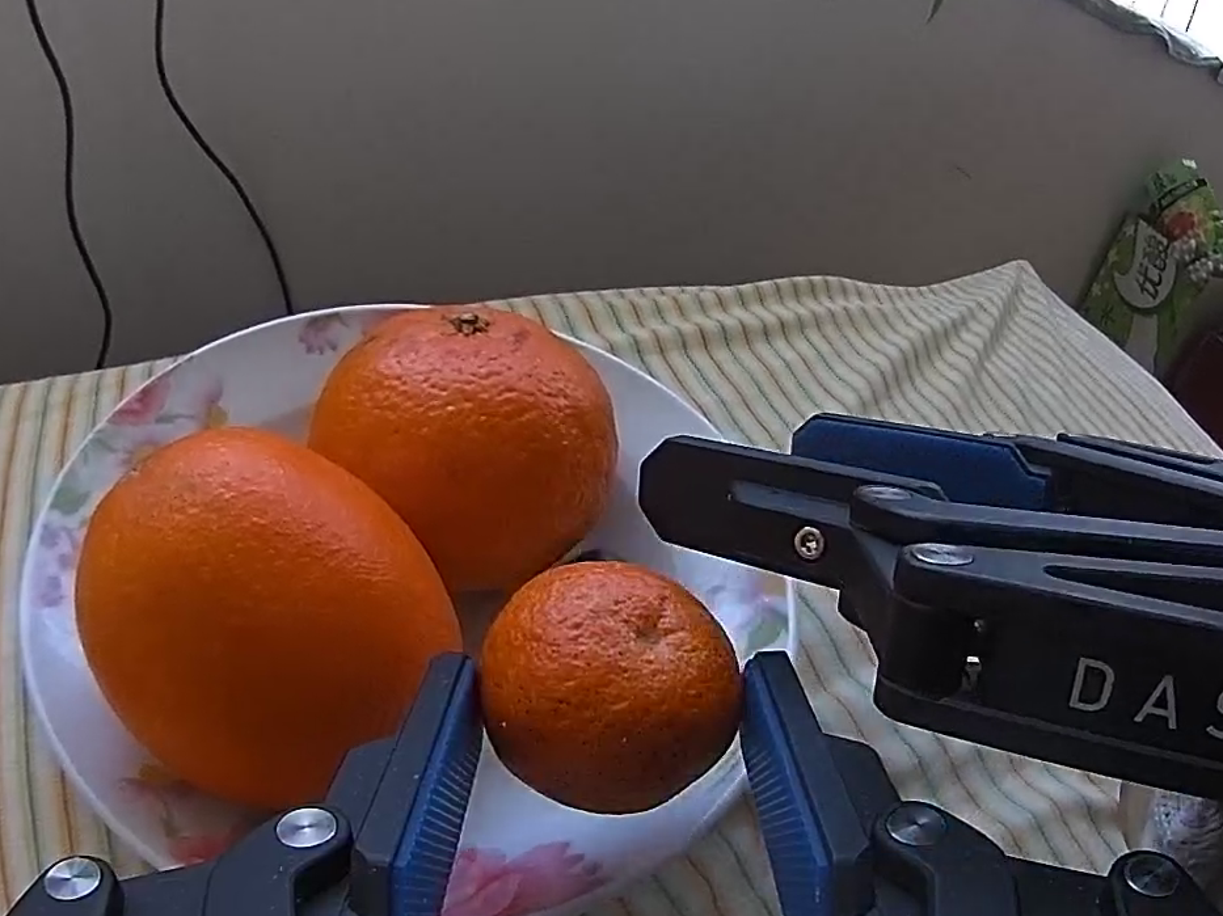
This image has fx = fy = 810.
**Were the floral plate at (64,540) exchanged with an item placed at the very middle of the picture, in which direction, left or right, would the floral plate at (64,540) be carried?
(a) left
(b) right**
(b)

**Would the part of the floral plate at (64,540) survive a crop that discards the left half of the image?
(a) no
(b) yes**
(a)

